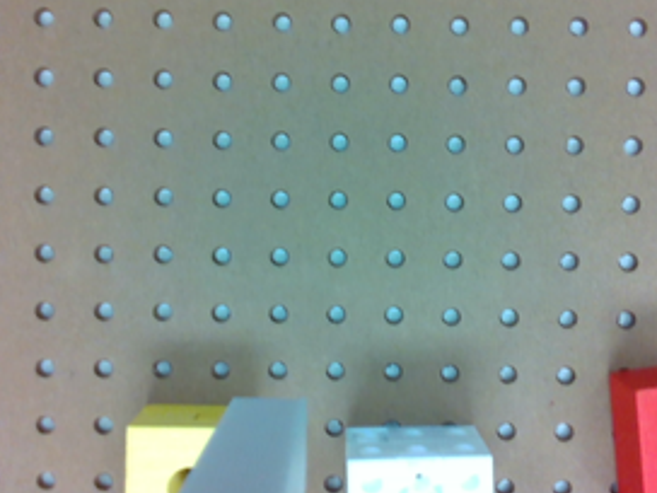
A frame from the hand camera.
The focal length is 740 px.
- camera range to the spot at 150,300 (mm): 328
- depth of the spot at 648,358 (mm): 326
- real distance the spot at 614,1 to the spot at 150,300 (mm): 238
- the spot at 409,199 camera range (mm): 322
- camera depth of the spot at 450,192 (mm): 322
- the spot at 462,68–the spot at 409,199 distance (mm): 60
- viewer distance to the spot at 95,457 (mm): 334
